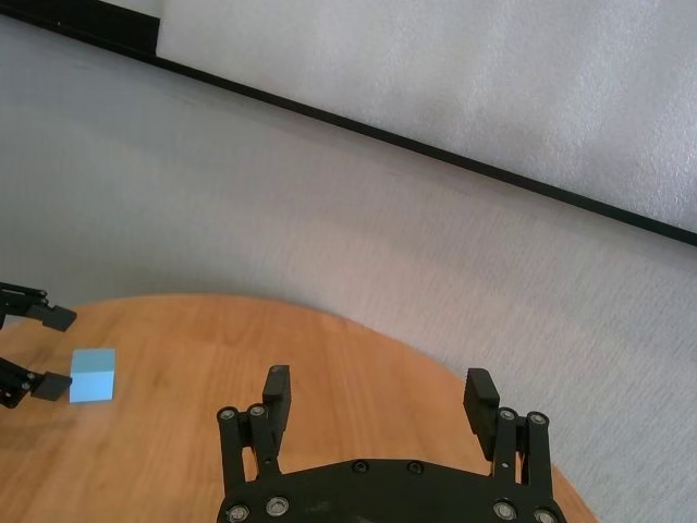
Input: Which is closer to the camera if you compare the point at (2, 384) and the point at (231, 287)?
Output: The point at (2, 384)
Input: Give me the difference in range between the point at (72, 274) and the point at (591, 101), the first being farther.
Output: 35.2 centimeters
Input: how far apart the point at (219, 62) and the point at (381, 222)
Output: 27.1 centimeters
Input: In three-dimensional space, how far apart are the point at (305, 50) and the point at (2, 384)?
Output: 40.9 centimeters
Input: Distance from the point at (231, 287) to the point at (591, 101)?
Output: 50.6 centimeters
